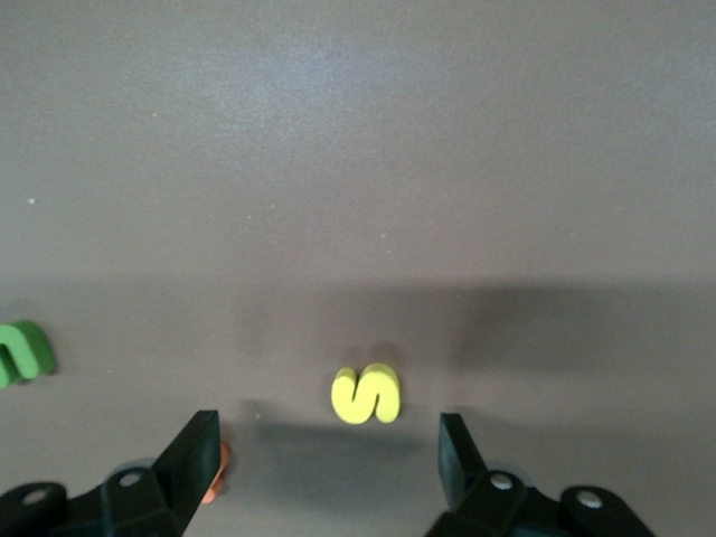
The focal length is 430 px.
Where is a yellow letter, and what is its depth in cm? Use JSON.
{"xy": [354, 397], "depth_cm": 15.9}
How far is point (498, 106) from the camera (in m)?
0.145
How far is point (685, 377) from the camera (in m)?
0.152
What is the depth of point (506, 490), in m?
0.104
